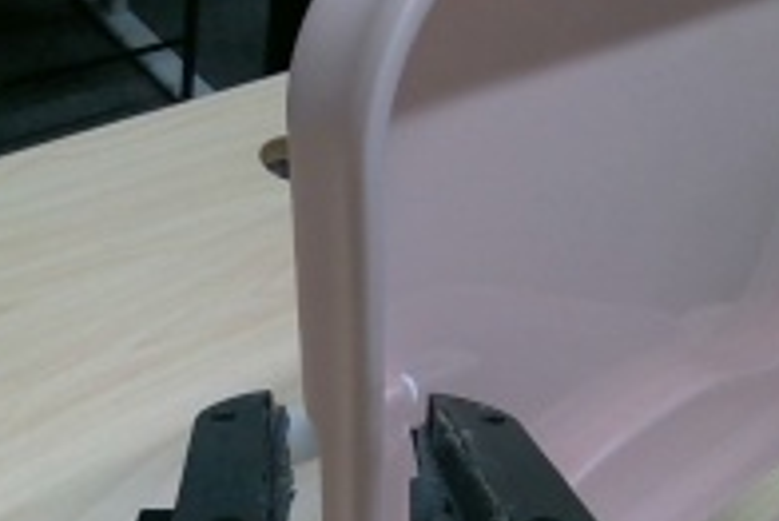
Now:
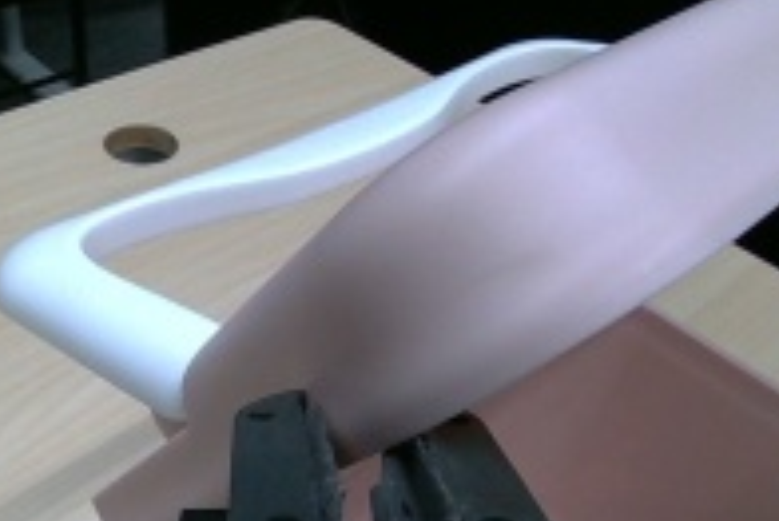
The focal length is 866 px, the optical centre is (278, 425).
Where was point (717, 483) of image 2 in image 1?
out of view
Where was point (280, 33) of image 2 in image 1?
hidden
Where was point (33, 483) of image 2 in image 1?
out of view
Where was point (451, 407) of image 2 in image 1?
on the gripper
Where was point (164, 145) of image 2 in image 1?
hidden
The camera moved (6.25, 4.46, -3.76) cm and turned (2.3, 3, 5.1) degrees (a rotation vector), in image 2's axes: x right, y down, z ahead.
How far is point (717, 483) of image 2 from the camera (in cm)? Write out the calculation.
In image 1: out of view, so can't triangulate
Depth ≈ 31.2 cm
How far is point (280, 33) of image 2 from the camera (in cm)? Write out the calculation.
In image 1: hidden, so can't triangulate
Depth ≈ 70.2 cm
